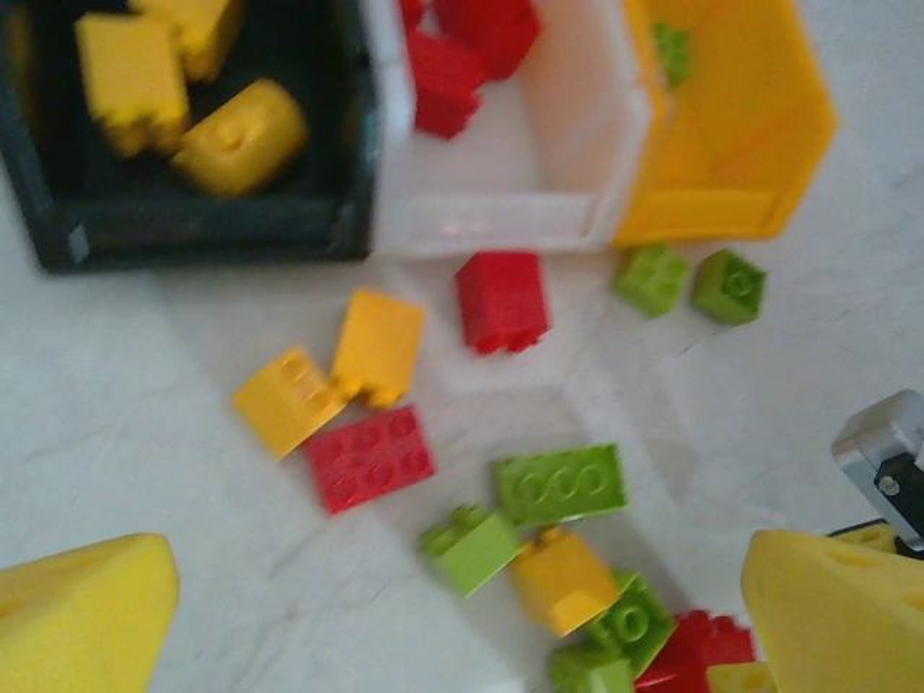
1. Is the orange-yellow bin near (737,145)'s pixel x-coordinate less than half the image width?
No.
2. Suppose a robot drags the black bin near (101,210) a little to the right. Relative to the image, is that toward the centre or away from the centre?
Toward the centre.
